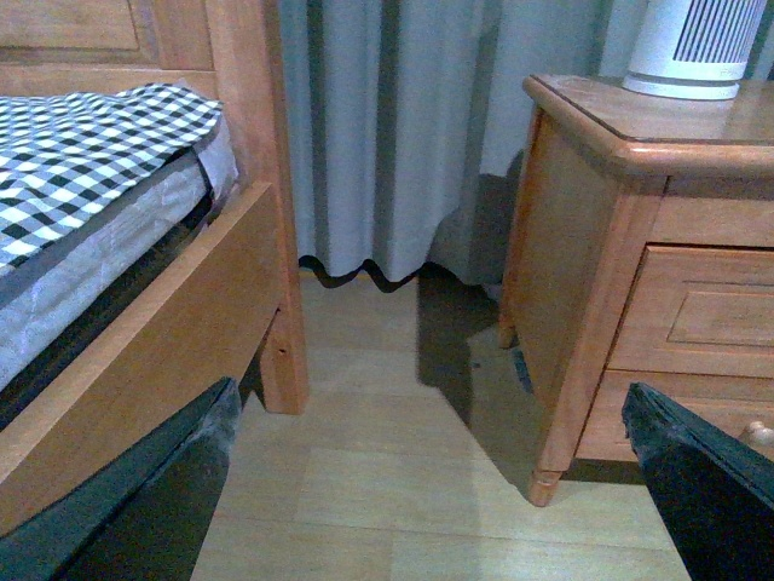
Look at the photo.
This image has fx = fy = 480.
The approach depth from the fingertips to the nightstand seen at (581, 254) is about 364 millimeters.
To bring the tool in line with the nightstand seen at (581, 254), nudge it right.
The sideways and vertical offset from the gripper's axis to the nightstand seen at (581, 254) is 188 millimeters right and 136 millimeters down.
